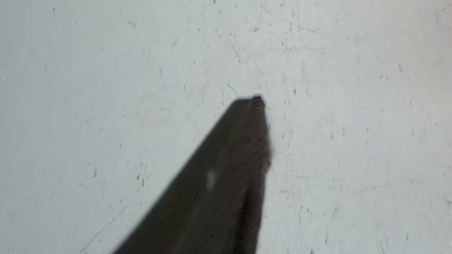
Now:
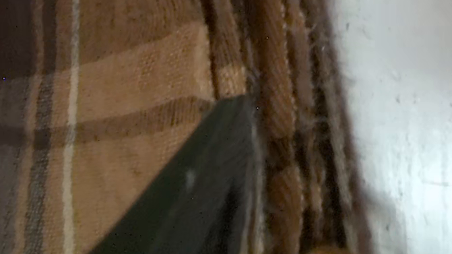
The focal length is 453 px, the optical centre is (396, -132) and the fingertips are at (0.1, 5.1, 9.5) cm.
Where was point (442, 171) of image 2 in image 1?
[364, 181]
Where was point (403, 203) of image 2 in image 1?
[337, 216]
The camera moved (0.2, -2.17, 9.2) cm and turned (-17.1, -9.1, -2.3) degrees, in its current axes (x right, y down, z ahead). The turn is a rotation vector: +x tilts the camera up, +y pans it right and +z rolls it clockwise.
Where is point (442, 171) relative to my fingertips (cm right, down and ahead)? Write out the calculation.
In image 1: (364, 181)
Lens distortion: small
Without the rotation = (364, 181) rotated by (17.1, 9.1, 2.3) degrees = (428, 11)
Disparity in y = 11 - 171 = -160 px
Pixels from centre = 11 - (-132) = 143 px
Depth = (focal length * move down - pixels from centre * move ahead) / disparity = (453 * (-2.17) - 143 * 9.2) / (-160) = (-983.01 - 1315.6) / (-160) = -2298.61 / (-160) = 14.4 cm
Right of the camera: about 1.5 cm
Down from the camera: about 9.0 cm
From the fingertips = (right, down, depth) - fingertips = (1.5, 9.0, 14.4) - (0.1, 5.1, 9.5) = (1.4, 3.9, 4.9) cm
Between the fingers? no
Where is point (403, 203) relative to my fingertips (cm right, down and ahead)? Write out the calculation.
In image 1: (337, 216)
Lens distortion: small
Without the rotation = (337, 216) rotated by (17.1, 9.1, 2.3) degrees = (404, 34)
Disparity in y = 34 - 203 = -169 px
Pixels from centre = 34 - (-132) = 166 px
Depth = (focal length * move down - pixels from centre * move ahead) / disparity = (453 * (-2.17) - 166 * 9.2) / (-169) = (-983.01 - 1527.2) / (-169) = -2510.21 / (-169) = 14.9 cm
Right of the camera: about 0.2 cm
Down from the camera: about 10.3 cm
From the fingertips = (right, down, depth) - fingertips = (0.2, 10.3, 14.9) - (0.1, 5.1, 9.5) = (0.1, 5.2, 5.4) cm
Between the fingers? no
